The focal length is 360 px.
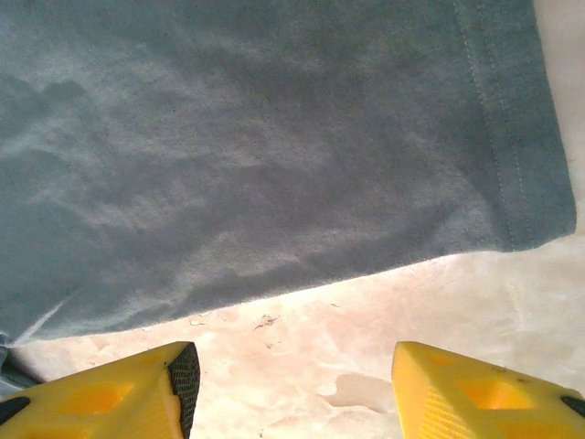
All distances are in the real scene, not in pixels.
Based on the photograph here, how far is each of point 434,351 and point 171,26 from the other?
0.154 metres

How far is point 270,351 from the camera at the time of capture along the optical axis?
0.664 ft

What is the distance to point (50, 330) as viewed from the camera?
9.95 inches

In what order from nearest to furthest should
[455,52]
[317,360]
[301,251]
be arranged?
[455,52] < [301,251] < [317,360]

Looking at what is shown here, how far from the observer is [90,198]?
196 millimetres

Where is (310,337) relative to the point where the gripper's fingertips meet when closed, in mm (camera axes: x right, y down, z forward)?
(9, 25, 97)

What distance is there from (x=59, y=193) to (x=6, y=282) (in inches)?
3.89

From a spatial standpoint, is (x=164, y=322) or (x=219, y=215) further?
(x=164, y=322)

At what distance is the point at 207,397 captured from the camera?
0.233m

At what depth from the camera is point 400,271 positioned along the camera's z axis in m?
0.162

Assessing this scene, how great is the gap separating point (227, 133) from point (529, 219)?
0.129 metres

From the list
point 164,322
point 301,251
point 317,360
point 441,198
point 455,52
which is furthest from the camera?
point 164,322

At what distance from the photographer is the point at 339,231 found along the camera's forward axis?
0.162 m

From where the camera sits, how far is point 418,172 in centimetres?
14.3

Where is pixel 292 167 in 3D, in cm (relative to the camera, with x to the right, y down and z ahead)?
(0.0, -2.4, 15.7)

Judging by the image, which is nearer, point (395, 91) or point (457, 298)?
point (395, 91)

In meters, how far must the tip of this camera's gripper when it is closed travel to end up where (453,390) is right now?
0.040

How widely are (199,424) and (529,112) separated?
26.4cm

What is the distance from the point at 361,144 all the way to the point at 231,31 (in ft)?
0.225

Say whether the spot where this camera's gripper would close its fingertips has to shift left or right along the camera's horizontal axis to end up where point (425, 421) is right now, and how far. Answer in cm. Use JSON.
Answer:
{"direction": "right", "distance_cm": 2.6}

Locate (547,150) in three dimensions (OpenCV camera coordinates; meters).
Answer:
(0.092, -0.026, 0.128)

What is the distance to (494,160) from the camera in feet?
0.439

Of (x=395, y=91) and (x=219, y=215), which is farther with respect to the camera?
(x=219, y=215)

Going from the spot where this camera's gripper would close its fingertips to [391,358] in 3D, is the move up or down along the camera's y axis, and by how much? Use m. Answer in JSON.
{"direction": "down", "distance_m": 0.033}

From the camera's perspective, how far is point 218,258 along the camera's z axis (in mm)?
187

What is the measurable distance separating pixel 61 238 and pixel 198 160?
0.112 m

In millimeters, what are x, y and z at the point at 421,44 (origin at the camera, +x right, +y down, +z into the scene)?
(46, -63, 126)
